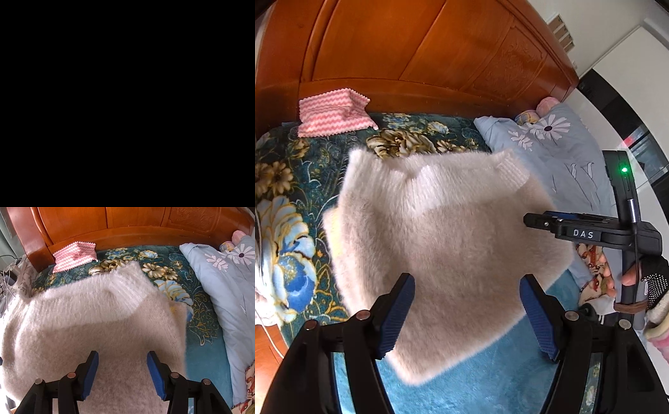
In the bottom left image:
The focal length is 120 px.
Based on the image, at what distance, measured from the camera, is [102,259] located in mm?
462

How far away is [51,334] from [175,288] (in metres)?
0.400

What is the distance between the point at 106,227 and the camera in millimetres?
399

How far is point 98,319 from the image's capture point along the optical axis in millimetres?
134

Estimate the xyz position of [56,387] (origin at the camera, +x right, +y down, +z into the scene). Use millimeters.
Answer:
(-49, 52, 55)

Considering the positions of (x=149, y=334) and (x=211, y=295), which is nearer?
(x=149, y=334)

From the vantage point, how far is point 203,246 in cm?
41.1

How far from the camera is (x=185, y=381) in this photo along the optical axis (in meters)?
0.061

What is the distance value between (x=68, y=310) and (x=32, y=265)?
55.0 centimetres

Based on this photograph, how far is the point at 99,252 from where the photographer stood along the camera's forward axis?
0.487 m

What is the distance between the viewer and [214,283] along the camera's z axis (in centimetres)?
34.1

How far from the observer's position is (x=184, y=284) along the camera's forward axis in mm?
403

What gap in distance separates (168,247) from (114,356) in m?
0.599

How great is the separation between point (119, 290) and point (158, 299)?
5.0cm

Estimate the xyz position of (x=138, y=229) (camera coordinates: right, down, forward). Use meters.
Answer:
(0.055, -0.375, 0.429)

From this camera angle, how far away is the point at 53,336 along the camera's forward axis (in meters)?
0.117

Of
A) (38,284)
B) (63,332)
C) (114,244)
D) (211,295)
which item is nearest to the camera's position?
(63,332)

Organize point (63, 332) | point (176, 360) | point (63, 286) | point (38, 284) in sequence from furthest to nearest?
1. point (38, 284)
2. point (63, 286)
3. point (63, 332)
4. point (176, 360)

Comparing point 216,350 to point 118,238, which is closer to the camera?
point 216,350

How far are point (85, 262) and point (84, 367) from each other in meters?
0.459

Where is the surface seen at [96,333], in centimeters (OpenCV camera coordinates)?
(-3.5, 2.6, 12.6)

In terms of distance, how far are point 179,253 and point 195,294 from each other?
24.9cm

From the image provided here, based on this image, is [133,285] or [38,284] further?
[38,284]
